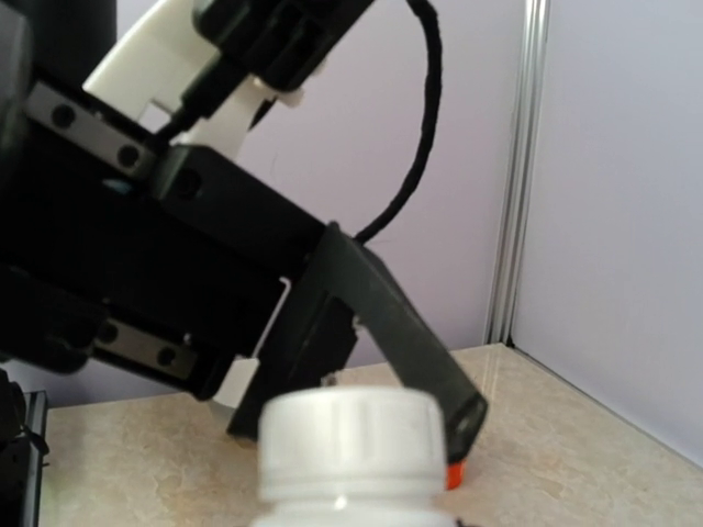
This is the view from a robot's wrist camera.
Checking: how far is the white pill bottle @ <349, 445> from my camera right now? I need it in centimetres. 7.3 cm
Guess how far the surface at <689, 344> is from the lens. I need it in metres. 0.642 m
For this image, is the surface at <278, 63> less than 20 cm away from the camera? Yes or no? Yes
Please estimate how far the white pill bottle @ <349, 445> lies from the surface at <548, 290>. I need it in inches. 34.4 in
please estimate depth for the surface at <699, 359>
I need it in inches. 24.8 in
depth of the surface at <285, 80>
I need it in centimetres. 14.2 cm
